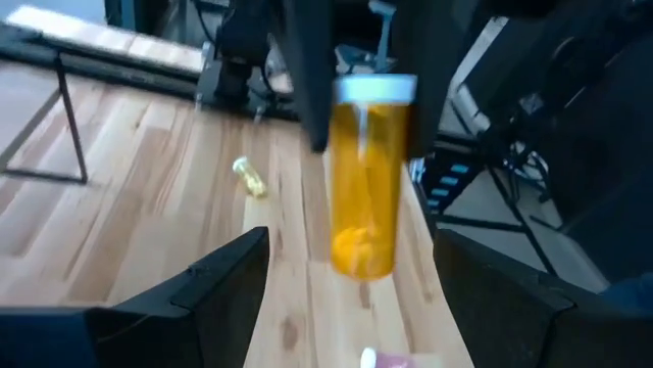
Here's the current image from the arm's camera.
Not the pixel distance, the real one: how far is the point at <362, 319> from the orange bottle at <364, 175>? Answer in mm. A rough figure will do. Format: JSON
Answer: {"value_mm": 373}
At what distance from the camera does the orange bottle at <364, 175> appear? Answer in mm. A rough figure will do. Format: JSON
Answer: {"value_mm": 101}
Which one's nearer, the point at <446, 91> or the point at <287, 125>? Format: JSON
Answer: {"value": "point at <446, 91>"}
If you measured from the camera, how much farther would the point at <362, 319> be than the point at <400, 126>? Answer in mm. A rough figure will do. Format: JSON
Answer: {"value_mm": 327}
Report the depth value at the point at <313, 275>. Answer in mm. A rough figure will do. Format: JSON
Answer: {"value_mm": 446}
